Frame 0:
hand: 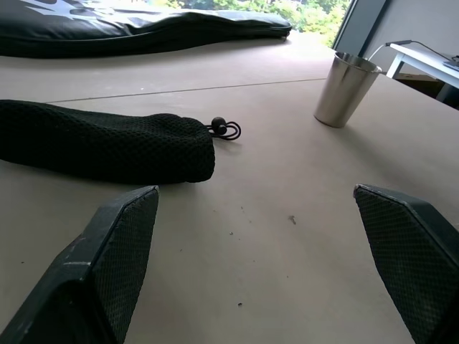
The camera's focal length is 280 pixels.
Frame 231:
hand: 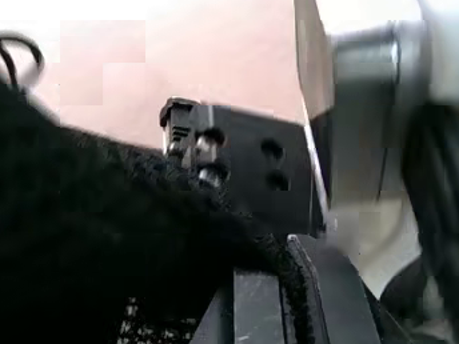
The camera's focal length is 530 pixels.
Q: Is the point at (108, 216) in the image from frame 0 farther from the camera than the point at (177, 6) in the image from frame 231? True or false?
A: false
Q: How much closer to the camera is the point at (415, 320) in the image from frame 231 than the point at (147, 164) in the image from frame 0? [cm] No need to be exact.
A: 6 centimeters
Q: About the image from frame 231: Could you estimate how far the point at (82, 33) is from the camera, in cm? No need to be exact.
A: about 23 centimeters
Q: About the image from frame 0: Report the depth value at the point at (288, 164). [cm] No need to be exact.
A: about 26 centimeters
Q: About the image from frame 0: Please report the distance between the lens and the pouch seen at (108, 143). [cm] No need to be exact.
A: about 17 centimeters
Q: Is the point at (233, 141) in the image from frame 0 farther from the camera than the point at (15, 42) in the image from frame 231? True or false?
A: true
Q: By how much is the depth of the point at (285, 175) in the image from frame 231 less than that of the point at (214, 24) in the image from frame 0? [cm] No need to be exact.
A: 37 centimeters
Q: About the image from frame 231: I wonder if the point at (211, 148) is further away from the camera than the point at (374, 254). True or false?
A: true
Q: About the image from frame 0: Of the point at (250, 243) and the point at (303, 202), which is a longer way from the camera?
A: the point at (303, 202)
